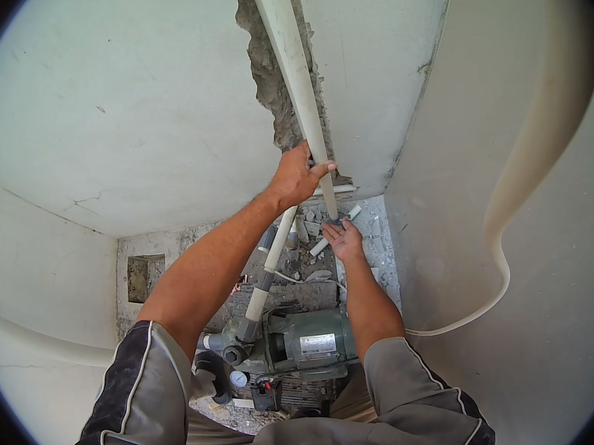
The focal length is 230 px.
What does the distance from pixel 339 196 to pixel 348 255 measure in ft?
0.808

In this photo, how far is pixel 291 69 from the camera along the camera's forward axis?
209 millimetres

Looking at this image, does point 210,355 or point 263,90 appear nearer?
point 263,90

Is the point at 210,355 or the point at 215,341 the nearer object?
the point at 215,341

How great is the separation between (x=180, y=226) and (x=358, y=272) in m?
0.743

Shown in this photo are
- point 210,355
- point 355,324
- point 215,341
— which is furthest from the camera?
point 210,355

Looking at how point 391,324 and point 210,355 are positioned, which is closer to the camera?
point 391,324

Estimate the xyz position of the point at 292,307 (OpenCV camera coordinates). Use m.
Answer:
(-0.015, 0.246, 0.634)

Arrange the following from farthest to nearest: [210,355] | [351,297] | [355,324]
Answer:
[210,355] → [351,297] → [355,324]

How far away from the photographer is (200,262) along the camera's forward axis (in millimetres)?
264

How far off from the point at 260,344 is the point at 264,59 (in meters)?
0.548

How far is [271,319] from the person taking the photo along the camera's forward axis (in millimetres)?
508

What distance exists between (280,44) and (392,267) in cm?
69.4

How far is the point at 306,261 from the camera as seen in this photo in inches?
30.31

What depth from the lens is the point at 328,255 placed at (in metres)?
0.758

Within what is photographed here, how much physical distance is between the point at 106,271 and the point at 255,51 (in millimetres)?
1228

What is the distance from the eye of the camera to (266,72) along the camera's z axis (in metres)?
0.305

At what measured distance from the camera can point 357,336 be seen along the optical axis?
0.382 meters

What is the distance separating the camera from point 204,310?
0.816ft

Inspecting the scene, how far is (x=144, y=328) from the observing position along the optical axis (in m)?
0.185

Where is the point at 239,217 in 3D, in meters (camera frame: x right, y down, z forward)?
(-0.079, -0.007, 0.309)

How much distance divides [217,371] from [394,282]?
2.269 ft

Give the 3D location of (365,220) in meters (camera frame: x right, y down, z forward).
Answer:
(0.231, -0.005, 0.751)
